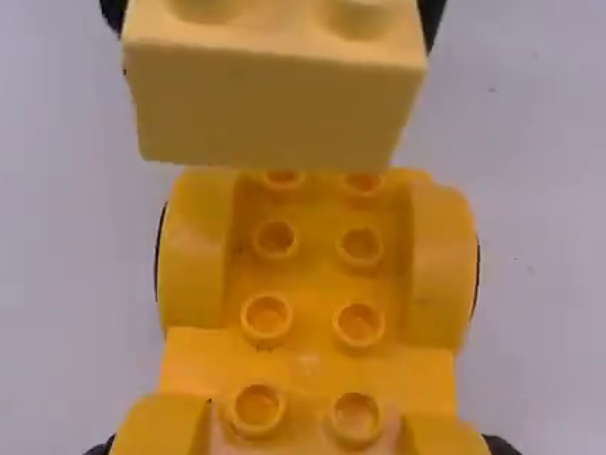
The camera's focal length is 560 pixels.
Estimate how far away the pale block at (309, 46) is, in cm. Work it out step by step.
Real size: about 3.2 cm
Edges: (122, 46), (425, 46)
Size in the image = 425 - 122 = 303 px
Distance from the camera = focal length * real size / size in the image = 560 * 3.2 / 303 = 5.9 cm
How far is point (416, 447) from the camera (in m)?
0.08
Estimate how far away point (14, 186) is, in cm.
13.3
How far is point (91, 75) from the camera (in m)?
0.15
